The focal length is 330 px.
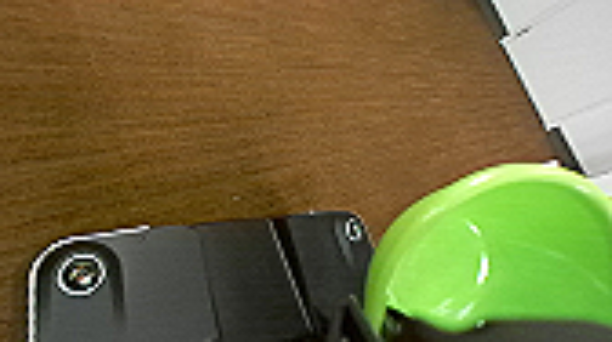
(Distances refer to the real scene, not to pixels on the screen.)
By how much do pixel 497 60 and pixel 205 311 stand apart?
220.0cm

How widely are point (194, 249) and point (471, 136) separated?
1.357 m

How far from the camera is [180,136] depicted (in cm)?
86.7

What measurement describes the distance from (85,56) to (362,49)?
961mm

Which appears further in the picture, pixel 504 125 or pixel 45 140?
pixel 504 125

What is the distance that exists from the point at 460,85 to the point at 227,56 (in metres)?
1.175

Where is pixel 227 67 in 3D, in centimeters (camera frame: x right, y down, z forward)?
(-23.5, -31.2, 99.2)

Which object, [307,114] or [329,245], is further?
[307,114]

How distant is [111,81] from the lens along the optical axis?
2.911 ft

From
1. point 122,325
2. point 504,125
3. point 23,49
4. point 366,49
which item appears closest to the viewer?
point 122,325

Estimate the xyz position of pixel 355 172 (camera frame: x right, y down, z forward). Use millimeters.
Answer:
(150, 5, 1011)

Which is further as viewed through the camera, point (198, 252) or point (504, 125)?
point (504, 125)

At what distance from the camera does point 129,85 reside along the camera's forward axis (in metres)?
0.869

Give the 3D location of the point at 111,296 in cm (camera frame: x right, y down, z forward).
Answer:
(-27.8, 17.9, 47.1)

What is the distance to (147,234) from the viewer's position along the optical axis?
1.791 feet

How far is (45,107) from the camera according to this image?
821 millimetres

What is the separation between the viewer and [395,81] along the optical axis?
139.7 centimetres

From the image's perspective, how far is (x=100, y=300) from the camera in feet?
1.515

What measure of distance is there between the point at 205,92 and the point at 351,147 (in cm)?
47.5

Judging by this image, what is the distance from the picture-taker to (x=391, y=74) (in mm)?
1397

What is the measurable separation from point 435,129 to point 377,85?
0.295m

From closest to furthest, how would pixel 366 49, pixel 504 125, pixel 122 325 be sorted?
pixel 122 325, pixel 366 49, pixel 504 125

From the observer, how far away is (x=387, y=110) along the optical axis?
1295 millimetres
